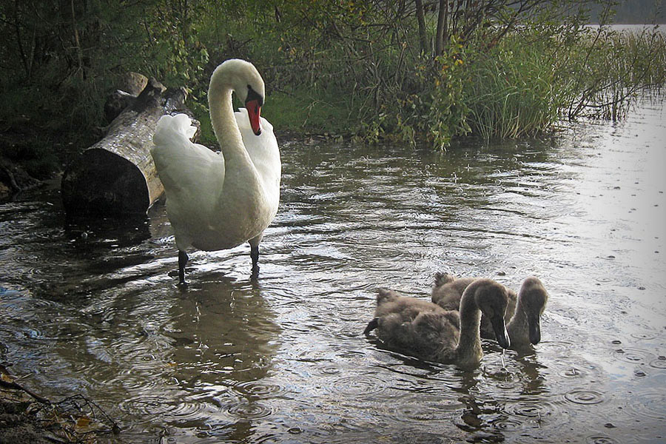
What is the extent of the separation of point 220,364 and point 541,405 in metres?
1.83

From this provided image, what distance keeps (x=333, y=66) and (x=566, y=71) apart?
4.32 m

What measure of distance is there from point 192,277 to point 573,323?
2.95m

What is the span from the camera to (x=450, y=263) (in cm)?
595

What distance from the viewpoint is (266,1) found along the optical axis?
13422 millimetres

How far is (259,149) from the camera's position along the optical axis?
18.9 ft

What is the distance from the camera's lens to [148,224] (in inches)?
283

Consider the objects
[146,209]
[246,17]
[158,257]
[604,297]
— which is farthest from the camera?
[246,17]

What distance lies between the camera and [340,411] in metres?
3.67

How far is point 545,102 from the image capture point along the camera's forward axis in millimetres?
11742

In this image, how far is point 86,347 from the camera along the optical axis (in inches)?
173

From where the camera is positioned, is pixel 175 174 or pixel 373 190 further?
pixel 373 190

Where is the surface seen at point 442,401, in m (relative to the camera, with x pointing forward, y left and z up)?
(3.80, -0.59, -0.96)

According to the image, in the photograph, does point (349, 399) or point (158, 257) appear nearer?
point (349, 399)

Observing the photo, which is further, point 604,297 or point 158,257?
point 158,257

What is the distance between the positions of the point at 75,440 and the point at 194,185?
93.8 inches

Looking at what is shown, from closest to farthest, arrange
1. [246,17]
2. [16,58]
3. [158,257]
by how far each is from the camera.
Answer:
1. [158,257]
2. [16,58]
3. [246,17]

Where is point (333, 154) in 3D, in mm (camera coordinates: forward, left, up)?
(10797, -6, 1029)

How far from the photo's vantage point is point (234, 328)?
15.7ft

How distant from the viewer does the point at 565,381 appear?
4.02 m

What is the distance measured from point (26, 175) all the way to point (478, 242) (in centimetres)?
549

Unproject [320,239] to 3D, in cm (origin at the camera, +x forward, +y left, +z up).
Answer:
(662, 12, -16)

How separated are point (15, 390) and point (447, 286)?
2852 mm
